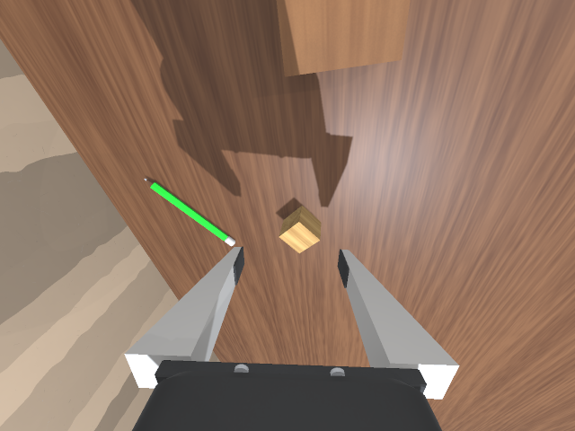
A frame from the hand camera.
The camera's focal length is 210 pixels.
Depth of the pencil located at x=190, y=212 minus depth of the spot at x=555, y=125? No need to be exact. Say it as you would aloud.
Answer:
nine centimetres
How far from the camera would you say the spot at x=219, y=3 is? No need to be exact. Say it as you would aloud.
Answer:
thirteen centimetres
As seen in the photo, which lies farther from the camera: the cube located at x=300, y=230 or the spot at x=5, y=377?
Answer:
the spot at x=5, y=377
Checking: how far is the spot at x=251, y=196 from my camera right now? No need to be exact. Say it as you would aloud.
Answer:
twenty-one centimetres
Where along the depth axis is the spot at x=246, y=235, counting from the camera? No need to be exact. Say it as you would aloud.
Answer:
twenty-four centimetres
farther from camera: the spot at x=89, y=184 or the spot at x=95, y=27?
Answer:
the spot at x=89, y=184
